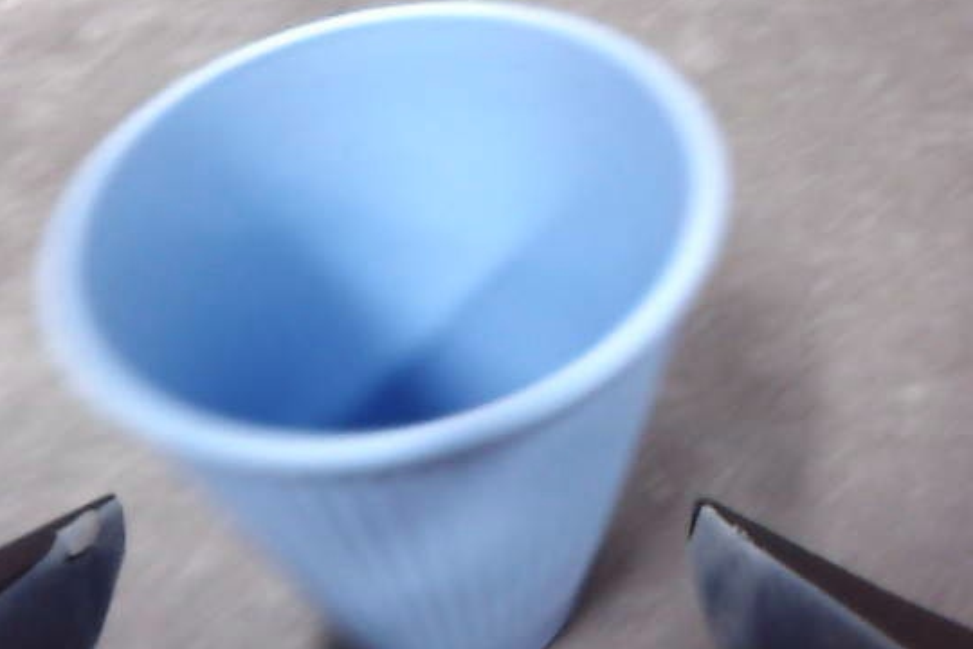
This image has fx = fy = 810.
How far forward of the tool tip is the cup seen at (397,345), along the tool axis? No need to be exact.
5 cm
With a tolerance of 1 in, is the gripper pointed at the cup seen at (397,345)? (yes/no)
Yes
